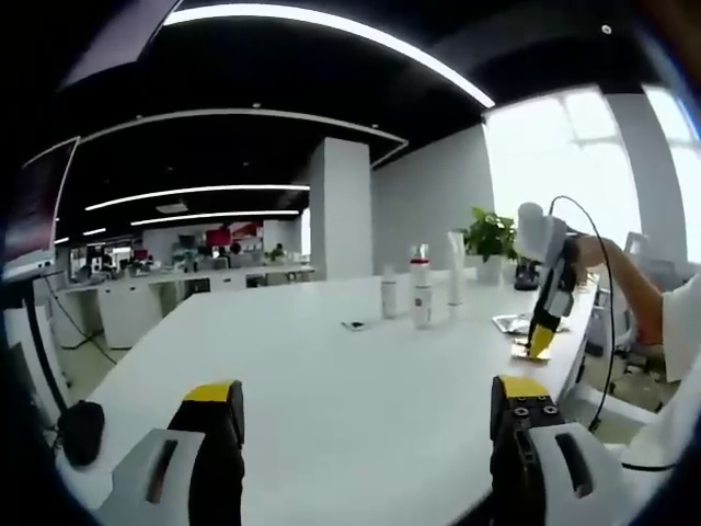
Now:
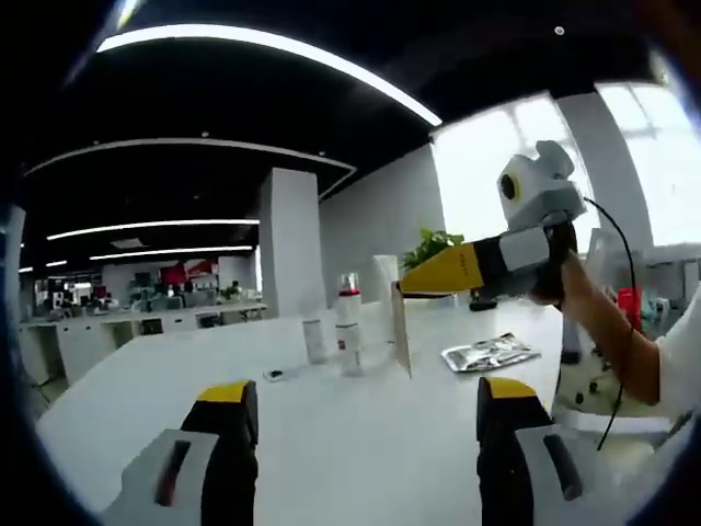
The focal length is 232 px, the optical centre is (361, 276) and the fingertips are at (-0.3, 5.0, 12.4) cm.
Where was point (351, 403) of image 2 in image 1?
[420, 354]
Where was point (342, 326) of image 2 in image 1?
[420, 286]
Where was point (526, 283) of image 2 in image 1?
[556, 270]
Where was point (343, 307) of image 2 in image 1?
[422, 272]
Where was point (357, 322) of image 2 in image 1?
[431, 285]
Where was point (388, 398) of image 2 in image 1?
[450, 353]
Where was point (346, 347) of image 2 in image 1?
[422, 305]
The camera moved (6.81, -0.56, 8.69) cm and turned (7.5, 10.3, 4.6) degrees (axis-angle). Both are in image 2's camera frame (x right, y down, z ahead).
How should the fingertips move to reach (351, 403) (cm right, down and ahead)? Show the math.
Same point in image 1: (420, 354)
Lens distortion: too large to triangulate
Estimated depth ~ 26.0 cm
Right of the camera ~ -1.4 cm
Down from the camera ~ 16.0 cm
Offset = (right, down, depth) - fingertips = (-1.4, 16.0, 26.0) - (-0.3, 5.0, 12.4) = (-1.1, 11.0, 13.6) cm
Between the fingers? no
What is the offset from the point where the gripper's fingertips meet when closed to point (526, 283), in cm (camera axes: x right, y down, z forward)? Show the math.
Same point in image 1: (556, 270)
Lens distortion: too large to triangulate
Estimated depth ~ 13.3 cm
Right of the camera ~ 11.5 cm
Down from the camera ~ 0.5 cm
Offset = (right, down, depth) - fingertips = (11.5, 0.5, 13.3) - (-0.3, 5.0, 12.4) = (11.8, -4.5, 0.9) cm
Between the fingers? no
